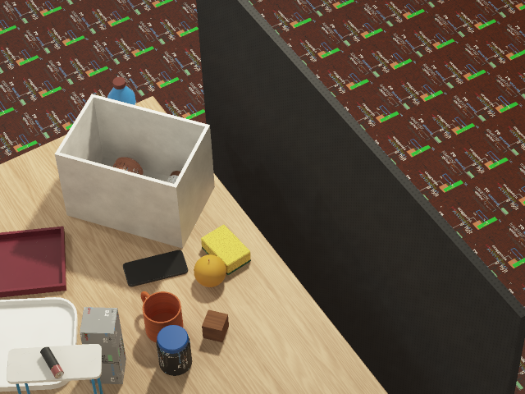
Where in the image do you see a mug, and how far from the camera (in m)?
[160,312], 3.387 m

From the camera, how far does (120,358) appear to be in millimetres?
3227

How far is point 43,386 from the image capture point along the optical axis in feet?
10.703

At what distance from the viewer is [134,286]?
3.445 meters

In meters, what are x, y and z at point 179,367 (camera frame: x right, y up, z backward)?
(-0.180, -0.369, -3.258)

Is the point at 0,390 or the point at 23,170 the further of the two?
the point at 23,170

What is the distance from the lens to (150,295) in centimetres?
332.8

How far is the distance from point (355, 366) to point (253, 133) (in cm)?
73.6

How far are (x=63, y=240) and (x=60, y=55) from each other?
5.843 feet

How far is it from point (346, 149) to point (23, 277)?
813mm

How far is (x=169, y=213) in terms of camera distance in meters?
3.426

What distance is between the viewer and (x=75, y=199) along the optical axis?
352.6 centimetres

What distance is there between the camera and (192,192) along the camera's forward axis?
11.381 feet

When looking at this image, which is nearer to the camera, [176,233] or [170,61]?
[176,233]

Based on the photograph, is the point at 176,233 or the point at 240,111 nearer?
the point at 176,233

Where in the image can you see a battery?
(52, 362)

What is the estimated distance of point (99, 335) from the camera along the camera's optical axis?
3.135 metres

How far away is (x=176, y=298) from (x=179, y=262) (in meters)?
0.172

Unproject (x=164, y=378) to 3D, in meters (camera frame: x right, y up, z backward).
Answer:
(-0.214, -0.397, -3.283)
